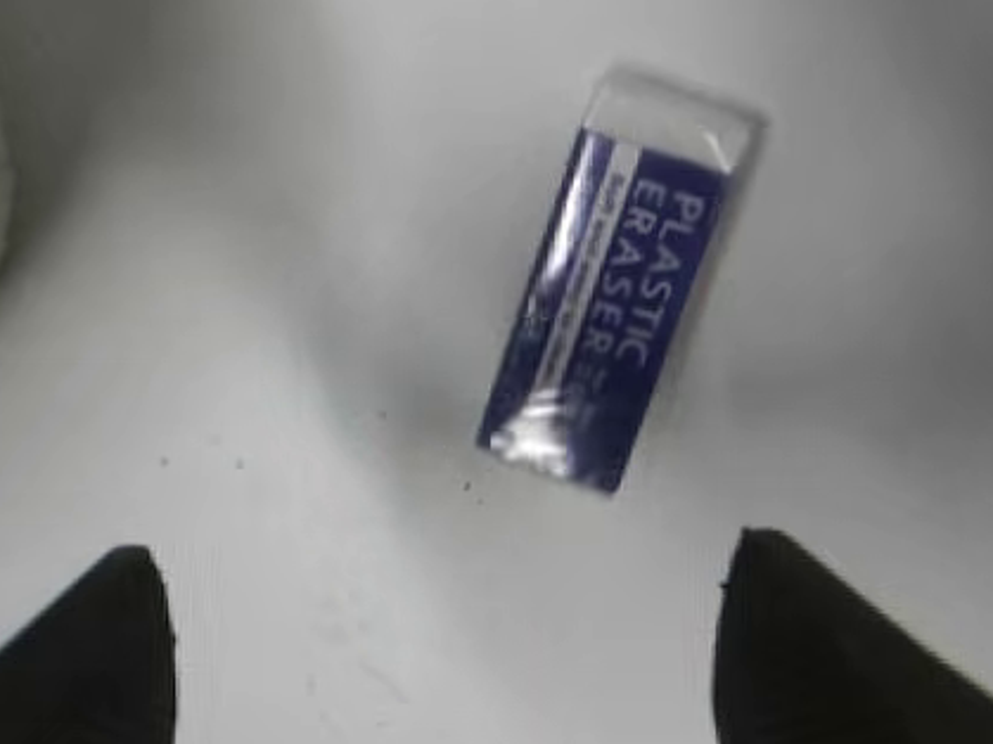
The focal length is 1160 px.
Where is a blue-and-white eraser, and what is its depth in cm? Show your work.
Pixel: (660, 152)
Opposite edges: (536, 469), (687, 88)
Size in pixels = √((687 − 536)² + (469 − 88)²) = 410 px
True size ≈ 4.9 cm
Depth = focal length × true size / size in pixels = 1160 × 4.9 / 410 = 13.9 cm
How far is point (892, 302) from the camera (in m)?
0.143
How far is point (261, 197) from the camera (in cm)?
14.9
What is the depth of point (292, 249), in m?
0.150
